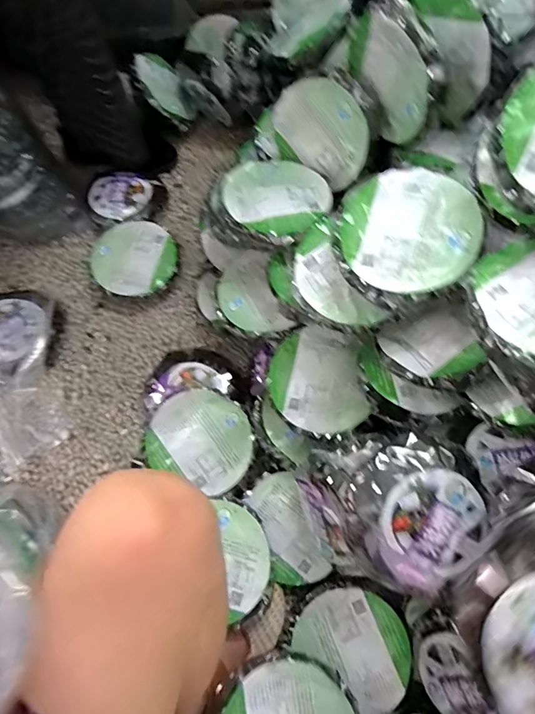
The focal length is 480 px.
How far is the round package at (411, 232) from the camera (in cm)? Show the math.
Endpoints: (337, 234), (484, 234)
Real size ≈ 17.0 cm
Size in the image = 484 - 337 = 147 px
Distance = focal length × real size / size in the image = 480 × 17.0 / 147 = 55.5 cm
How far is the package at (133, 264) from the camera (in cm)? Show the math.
Endpoints: (88, 260), (178, 260)
Real size ≈ 17.0 cm
Size in the image = 178 - 88 = 90 px
Distance = focal length × real size / size in the image = 480 × 17.0 / 90 = 90.7 cm
